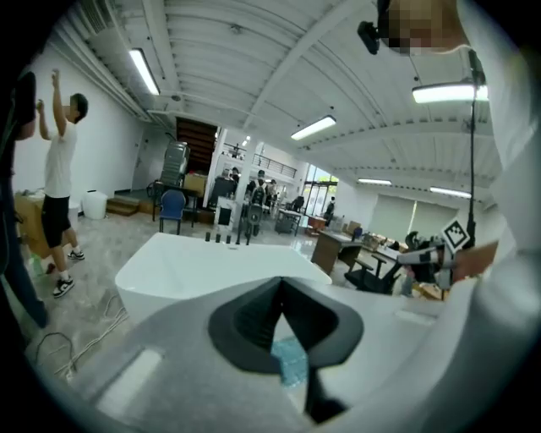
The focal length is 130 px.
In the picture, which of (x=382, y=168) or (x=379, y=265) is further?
(x=382, y=168)

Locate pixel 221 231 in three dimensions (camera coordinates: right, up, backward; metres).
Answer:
(-1.340, -0.368, -2.955)

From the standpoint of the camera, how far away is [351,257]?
228.8 cm

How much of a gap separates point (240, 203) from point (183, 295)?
10.379 ft

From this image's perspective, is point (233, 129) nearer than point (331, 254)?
No

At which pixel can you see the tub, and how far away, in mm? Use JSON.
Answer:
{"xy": [194, 266], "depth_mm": 752}

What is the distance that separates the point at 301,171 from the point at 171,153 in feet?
17.190

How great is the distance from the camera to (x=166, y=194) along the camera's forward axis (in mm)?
1952

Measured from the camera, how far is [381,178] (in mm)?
3778

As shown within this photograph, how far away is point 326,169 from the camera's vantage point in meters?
4.761

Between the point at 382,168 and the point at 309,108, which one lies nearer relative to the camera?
the point at 309,108

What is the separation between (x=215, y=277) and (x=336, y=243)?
69.08 inches

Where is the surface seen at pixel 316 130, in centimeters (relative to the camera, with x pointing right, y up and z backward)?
(77.2, 167.0, -215.6)

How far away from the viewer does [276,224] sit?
435.7cm

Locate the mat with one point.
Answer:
[292,359]

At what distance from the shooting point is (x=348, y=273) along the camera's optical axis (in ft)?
4.751

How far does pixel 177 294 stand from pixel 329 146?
145.78 inches

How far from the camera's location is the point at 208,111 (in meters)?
2.483

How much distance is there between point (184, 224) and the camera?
2.684 meters
